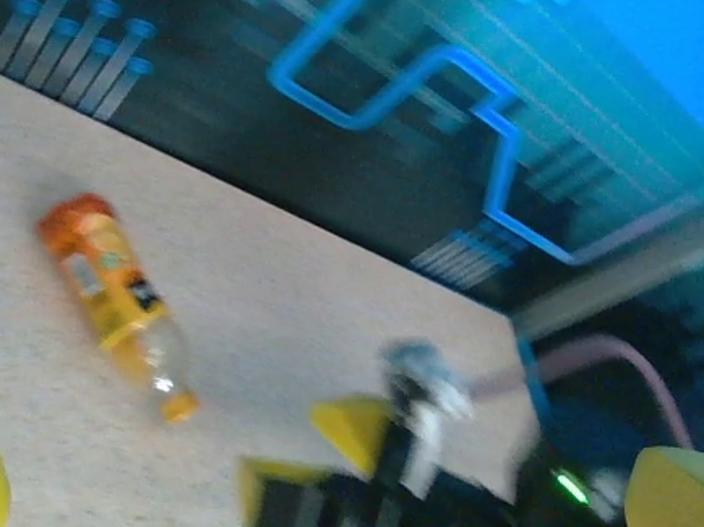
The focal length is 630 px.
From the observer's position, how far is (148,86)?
0.621 m

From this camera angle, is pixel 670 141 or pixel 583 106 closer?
pixel 583 106

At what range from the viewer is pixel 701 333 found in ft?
3.010

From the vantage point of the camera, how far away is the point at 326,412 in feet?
1.551

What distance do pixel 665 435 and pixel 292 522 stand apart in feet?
2.432

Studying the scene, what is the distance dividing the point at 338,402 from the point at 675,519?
400 millimetres

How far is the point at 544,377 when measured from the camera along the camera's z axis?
3.526 ft

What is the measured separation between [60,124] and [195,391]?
0.976 ft

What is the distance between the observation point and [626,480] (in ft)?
1.029

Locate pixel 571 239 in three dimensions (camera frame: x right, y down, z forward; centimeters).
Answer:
(32.0, -3.6, 94.6)

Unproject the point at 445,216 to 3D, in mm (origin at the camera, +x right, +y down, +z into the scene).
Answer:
(125, -64, 864)

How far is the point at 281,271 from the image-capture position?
73.7 centimetres

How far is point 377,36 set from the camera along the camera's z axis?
2.010 ft

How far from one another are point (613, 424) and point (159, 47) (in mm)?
498

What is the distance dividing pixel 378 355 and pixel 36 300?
419 mm

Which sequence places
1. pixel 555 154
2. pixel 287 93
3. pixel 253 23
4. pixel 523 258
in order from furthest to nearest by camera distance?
1. pixel 523 258
2. pixel 555 154
3. pixel 287 93
4. pixel 253 23

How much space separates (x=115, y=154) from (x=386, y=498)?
0.459 meters

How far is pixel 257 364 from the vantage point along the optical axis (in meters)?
0.642

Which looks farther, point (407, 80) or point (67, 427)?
point (407, 80)

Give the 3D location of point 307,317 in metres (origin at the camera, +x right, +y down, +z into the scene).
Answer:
(-0.052, 0.062, 0.732)

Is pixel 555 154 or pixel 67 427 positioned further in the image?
pixel 555 154

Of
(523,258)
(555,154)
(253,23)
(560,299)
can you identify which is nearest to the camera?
(253,23)

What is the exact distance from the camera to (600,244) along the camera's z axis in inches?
38.07
